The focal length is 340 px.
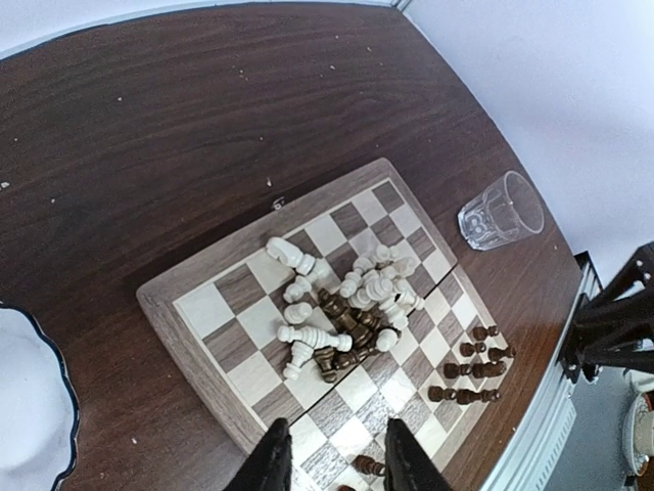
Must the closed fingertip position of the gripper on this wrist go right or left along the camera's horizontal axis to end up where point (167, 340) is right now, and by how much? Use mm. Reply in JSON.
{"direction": "left", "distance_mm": 117}

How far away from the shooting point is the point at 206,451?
218 millimetres

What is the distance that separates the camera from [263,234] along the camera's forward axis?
273 millimetres

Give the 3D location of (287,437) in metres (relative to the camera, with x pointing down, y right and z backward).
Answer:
(0.049, -0.013, -0.083)

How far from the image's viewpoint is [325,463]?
23.1cm

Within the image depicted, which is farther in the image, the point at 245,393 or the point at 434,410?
the point at 434,410

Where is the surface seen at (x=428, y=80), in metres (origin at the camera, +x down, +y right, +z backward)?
(-0.308, 0.162, -0.538)

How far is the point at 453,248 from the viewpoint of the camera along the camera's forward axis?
413mm

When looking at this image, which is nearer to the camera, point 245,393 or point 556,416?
point 245,393

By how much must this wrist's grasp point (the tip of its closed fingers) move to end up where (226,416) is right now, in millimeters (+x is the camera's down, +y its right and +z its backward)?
(58, -77, -119)

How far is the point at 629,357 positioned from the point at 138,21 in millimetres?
594

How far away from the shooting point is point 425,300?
12.96 inches

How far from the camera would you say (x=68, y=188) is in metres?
0.226

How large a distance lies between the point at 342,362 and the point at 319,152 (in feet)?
0.726

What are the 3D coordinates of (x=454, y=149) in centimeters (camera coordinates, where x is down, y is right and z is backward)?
(-16.3, 18.1, -49.3)

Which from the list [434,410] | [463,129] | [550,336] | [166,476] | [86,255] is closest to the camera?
[166,476]

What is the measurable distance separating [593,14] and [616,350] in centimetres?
60.5

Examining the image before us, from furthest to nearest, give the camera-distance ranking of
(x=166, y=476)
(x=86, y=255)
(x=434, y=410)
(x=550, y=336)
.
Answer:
(x=550, y=336)
(x=434, y=410)
(x=86, y=255)
(x=166, y=476)

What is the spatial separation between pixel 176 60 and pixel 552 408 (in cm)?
68.5

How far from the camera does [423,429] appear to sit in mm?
282

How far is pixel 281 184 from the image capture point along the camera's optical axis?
0.326 m

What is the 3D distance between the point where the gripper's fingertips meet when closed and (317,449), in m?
0.169

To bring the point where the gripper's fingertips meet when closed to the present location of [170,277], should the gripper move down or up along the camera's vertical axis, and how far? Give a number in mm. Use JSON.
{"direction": "up", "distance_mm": 37}

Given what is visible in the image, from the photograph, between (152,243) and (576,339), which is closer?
(152,243)

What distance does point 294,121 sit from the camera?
361 millimetres

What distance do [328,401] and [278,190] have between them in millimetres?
195

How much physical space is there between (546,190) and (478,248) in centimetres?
36.3
